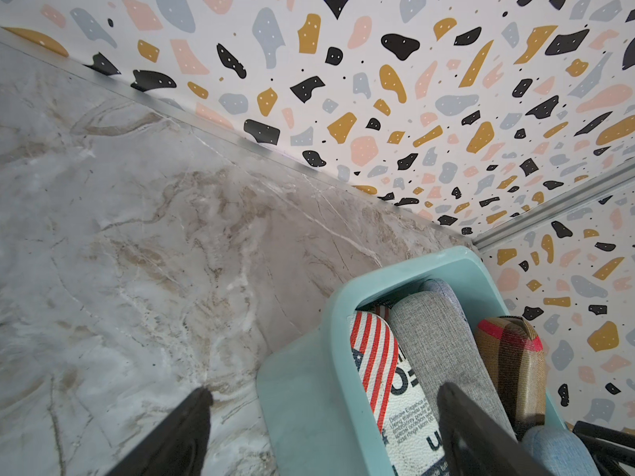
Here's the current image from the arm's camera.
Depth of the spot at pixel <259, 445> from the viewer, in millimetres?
Approx. 249 millimetres.

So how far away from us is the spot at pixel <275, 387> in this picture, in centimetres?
Approx. 23.7 centimetres.

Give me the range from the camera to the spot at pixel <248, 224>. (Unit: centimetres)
Approx. 34.8 centimetres.

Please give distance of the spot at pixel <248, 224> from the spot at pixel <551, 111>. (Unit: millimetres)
Approx. 509 millimetres.

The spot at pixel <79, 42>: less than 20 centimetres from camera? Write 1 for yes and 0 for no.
0

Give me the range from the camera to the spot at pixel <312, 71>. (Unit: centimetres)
Approx. 36.3 centimetres.

